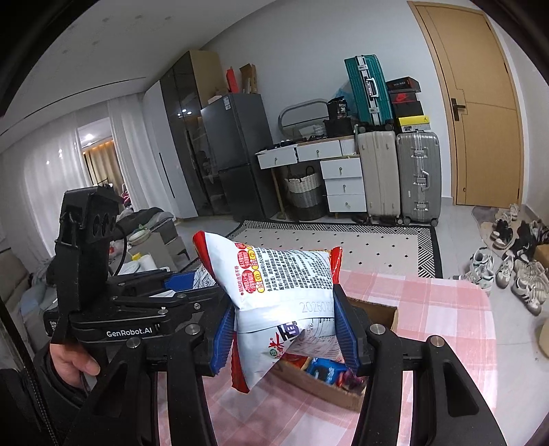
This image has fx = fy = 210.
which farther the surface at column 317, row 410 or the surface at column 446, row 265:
The surface at column 446, row 265.
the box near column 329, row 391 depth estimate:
10.3 inches.
